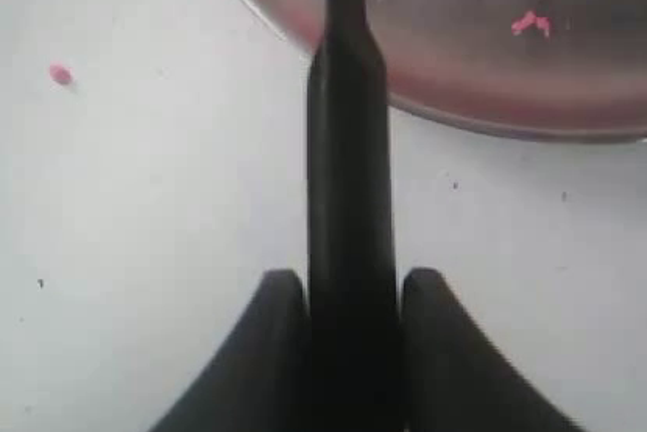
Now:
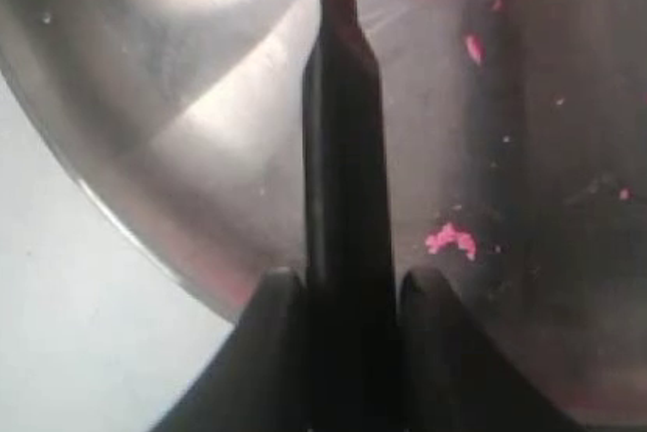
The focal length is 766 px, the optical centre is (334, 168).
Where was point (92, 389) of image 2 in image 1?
[212, 184]
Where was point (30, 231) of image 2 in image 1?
[165, 56]
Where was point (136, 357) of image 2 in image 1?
[255, 154]
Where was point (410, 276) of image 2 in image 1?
on the gripper
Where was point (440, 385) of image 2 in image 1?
on the gripper
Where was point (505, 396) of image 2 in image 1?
on the gripper
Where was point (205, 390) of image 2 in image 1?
on the gripper
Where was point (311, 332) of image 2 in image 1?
on the gripper
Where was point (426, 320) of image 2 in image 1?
on the gripper
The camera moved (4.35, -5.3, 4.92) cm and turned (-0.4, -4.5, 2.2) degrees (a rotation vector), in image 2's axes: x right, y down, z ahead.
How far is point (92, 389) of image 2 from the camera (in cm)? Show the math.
Match in image 1: (212, 184)
Lens distortion: small
Corrected for the turn = (212, 184) rotated by (0.4, 4.5, -2.2) degrees = (274, 182)
Disparity in y = 182 - 389 = -207 px
Pixels from centre = 182 - 168 = 14 px
Depth = (focal length × move down - pixels from centre × move ahead) / disparity = (766 × (-5.3) - 14 × 4.92) / (-207) = (-4059.8 - 68.88) / (-207) = -4128.68 / (-207) = 19.9 cm
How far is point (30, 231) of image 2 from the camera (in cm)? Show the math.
Match in image 1: (165, 56)
Lens distortion: small
Corrected for the turn = (165, 56) rotated by (0.4, 4.5, -2.2) degrees = (223, 58)
Disparity in x = 223 - 30 = 193 px
Pixels from centre = 223 - 334 = -111 px
Depth = (focal length × move right - pixels from centre × move ahead) / disparity = (766 × 4.35 - (-111) × 4.92) / 193 = (3332.1 - (-546.12)) / 193 = 3878.22 / 193 = 20.1 cm
